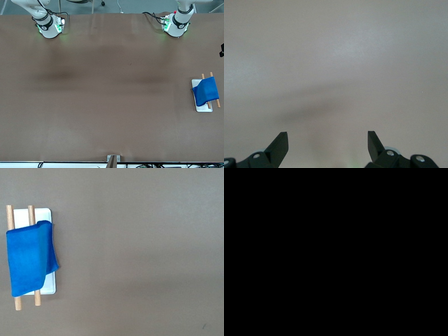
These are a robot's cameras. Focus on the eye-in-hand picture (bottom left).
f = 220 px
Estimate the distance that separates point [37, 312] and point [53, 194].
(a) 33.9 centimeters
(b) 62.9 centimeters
(a)

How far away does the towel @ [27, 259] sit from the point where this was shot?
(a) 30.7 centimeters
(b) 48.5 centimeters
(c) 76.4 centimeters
(b)

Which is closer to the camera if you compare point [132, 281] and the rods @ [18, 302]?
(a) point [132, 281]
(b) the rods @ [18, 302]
(b)

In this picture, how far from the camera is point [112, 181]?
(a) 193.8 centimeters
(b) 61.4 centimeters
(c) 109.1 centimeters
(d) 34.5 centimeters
(b)

